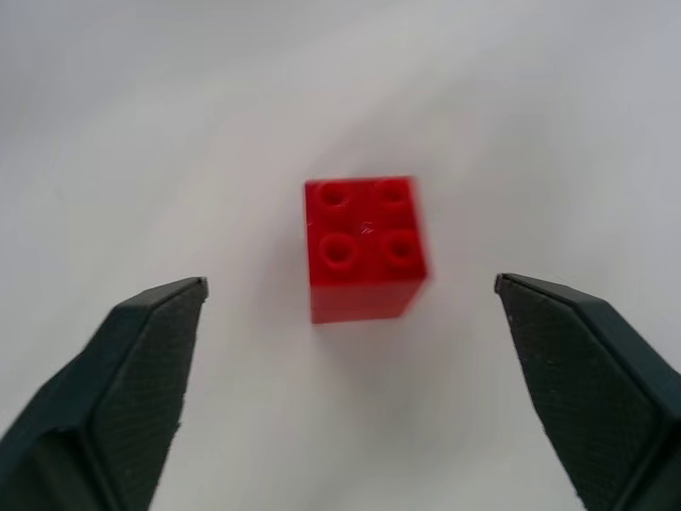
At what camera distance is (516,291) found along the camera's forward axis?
0.10 metres

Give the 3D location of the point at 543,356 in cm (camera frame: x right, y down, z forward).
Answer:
(4.1, 2.0, 8.3)

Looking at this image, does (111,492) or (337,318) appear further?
(337,318)

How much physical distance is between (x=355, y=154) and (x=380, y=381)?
0.09 metres

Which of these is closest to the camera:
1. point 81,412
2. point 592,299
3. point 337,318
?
point 81,412

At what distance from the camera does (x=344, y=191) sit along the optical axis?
0.399ft

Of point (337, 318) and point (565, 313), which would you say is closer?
point (565, 313)

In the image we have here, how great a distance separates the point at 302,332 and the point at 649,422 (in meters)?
0.10

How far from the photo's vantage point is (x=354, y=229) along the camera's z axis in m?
0.12

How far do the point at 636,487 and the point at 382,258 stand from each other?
70 millimetres

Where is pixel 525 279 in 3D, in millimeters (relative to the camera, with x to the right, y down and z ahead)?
(44, 6, 96)

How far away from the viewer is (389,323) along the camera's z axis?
142 millimetres

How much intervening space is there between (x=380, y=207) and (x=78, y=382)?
0.277 ft

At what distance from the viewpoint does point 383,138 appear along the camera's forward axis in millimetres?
172

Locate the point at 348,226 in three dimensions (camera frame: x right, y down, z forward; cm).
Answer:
(0.4, -0.8, 11.7)

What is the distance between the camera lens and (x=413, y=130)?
0.574 feet

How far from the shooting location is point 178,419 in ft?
0.27

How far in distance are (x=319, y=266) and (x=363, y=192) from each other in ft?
0.09

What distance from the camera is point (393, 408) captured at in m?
0.13

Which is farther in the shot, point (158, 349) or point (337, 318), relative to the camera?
point (337, 318)

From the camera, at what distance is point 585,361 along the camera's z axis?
6.9 cm

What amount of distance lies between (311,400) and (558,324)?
0.269 feet

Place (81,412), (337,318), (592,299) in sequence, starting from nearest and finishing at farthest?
(81,412) < (592,299) < (337,318)
